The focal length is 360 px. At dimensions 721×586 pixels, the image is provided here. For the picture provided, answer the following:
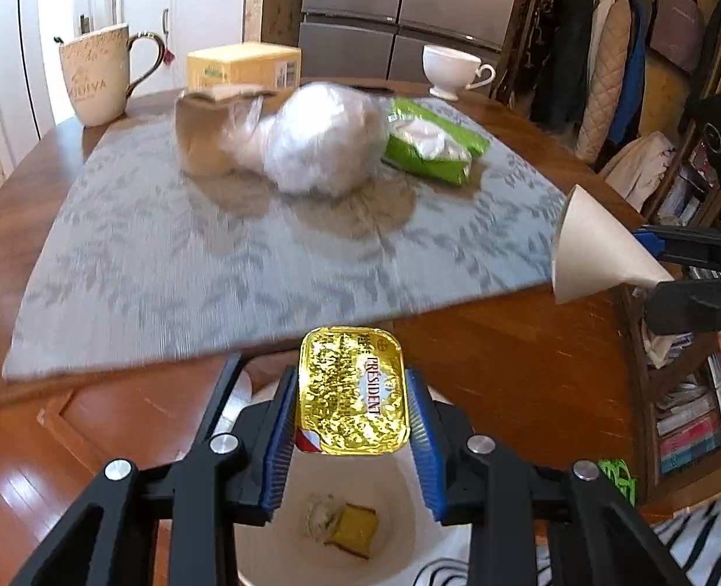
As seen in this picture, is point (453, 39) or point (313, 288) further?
point (453, 39)

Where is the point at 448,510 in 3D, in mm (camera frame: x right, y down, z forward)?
(18, 44, 62)

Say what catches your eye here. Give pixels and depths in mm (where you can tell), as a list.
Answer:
- grey placemat (215, 268): 170 mm
- clear plastic bag (322, 141)
- gold foil butter packet (350, 390): 103 mm
- yellow box (243, 65): 225 mm
- Godiva mug (96, 73): 244 mm
- bookshelf (697, 413)

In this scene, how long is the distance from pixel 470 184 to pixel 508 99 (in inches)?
48.89

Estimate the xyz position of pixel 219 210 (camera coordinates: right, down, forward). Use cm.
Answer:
(-8.6, -5.0, 20.3)

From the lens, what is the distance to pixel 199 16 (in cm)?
103.5

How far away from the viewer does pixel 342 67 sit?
1.032m

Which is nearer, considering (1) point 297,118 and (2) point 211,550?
(2) point 211,550

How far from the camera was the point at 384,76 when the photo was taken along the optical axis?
3.341 ft

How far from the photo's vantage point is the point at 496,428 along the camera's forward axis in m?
0.135

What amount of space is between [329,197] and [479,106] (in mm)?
359

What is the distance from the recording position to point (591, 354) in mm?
170

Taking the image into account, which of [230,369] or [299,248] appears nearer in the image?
[230,369]

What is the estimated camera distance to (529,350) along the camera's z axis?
6.52 inches

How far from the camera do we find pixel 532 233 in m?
0.234

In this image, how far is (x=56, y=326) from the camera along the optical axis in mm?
130

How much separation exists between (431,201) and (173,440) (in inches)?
8.23

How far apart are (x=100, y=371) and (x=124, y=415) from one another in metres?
0.024
